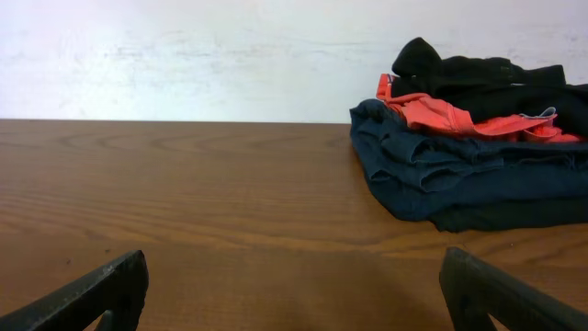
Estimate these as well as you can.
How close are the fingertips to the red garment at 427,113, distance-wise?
325 millimetres
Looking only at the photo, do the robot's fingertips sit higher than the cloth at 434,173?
no
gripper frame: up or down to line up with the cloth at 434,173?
down
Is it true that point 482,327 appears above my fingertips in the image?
no
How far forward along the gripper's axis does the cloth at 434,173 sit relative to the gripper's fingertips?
228 millimetres
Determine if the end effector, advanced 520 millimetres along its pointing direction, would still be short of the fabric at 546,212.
no
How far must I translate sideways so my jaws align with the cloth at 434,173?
right: 159 millimetres
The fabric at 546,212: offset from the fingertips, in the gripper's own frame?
right: 287 millimetres, down: 118 millimetres, forward: 212 millimetres
